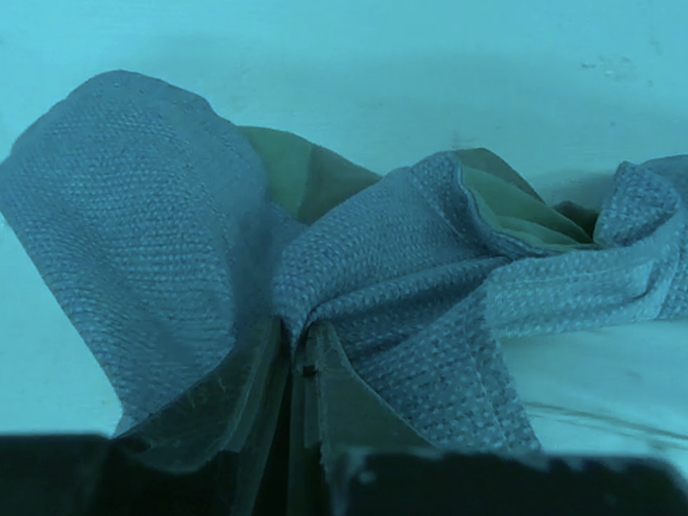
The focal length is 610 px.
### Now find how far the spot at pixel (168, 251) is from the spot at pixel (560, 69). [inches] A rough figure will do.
Around 13 inches

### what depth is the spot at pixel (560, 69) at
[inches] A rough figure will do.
Around 16 inches

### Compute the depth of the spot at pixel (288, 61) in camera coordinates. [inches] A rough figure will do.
Around 15 inches

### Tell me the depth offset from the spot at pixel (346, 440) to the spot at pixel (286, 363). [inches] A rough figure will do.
Around 2 inches

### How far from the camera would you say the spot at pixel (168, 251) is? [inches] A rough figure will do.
Around 7 inches

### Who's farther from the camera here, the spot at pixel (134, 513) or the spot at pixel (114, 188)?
The spot at pixel (114, 188)

